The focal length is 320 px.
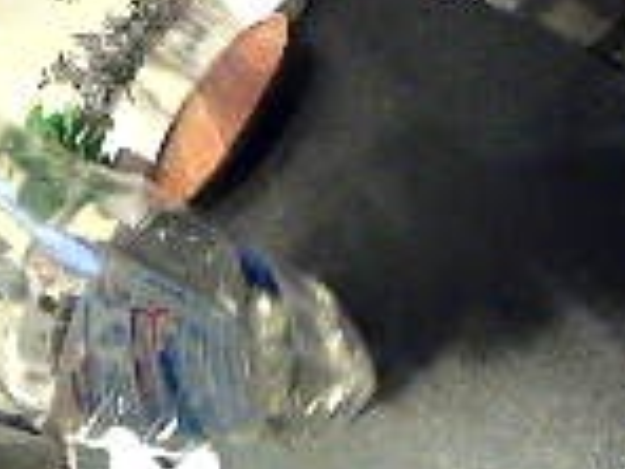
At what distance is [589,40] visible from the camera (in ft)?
1.652

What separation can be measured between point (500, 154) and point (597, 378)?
11.2 cm

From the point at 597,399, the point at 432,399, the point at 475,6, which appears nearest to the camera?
the point at 597,399

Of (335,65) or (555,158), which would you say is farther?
(335,65)

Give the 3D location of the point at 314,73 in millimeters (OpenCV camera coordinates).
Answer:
(-3, -157, 293)

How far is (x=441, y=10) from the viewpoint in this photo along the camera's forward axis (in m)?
0.200

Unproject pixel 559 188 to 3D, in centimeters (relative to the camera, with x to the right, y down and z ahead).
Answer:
(10.7, -1.9, 11.0)

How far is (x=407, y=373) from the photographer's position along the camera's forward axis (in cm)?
13.8

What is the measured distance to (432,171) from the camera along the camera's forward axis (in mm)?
162

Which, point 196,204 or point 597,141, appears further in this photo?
point 196,204

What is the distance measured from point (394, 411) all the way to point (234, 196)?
0.238 m

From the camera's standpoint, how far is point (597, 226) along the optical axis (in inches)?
3.72

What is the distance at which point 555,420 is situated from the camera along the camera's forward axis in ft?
0.285

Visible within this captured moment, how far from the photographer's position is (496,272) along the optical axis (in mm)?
122

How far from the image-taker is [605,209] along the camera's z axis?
3.66 inches

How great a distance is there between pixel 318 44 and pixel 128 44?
28.1 cm

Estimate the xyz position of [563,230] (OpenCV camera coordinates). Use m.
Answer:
(0.103, 0.000, 0.105)

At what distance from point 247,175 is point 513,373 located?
0.889 ft

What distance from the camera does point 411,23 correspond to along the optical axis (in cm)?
21.9

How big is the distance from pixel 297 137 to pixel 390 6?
0.157 metres

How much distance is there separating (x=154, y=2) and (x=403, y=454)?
1.795 feet

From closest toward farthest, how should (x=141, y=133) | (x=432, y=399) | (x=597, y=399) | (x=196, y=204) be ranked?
1. (x=597, y=399)
2. (x=432, y=399)
3. (x=196, y=204)
4. (x=141, y=133)

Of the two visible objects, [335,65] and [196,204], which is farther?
[196,204]
